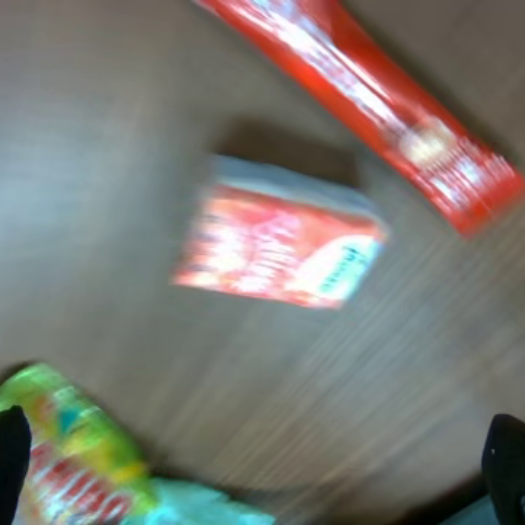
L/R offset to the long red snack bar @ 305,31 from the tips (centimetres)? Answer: 1.5 centimetres to the right
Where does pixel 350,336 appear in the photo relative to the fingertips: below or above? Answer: above
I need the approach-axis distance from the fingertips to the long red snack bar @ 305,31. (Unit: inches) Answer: ~3.7 inches
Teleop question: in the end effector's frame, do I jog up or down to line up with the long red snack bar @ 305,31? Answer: up
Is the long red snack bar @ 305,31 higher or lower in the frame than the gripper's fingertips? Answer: higher
